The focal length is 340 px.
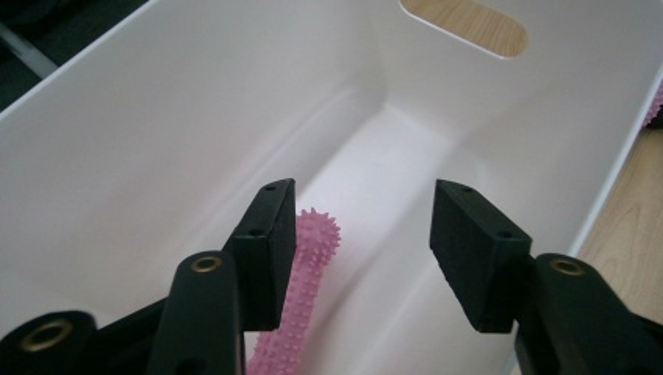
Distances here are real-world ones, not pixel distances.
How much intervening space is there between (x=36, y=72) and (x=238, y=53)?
147.0cm

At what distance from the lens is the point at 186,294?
0.196 ft

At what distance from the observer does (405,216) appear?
9.80 inches

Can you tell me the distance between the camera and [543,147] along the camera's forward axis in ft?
0.674

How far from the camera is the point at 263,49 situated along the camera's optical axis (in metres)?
0.213

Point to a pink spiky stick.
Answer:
[302,297]

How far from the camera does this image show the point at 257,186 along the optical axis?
0.261 m

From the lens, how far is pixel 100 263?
188 mm

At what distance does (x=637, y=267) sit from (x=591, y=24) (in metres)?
0.175

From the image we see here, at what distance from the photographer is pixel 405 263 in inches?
9.28

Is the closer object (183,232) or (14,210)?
(14,210)

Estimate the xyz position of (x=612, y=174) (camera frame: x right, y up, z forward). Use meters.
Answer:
(0.083, 0.004, 0.100)

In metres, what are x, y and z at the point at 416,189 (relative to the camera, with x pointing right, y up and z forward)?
(0.064, -0.001, 0.256)

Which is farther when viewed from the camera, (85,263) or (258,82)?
(258,82)

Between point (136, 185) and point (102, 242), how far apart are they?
0.120ft

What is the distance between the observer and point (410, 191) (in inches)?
10.09

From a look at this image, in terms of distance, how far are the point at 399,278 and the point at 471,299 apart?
156mm

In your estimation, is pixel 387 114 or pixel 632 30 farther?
pixel 387 114
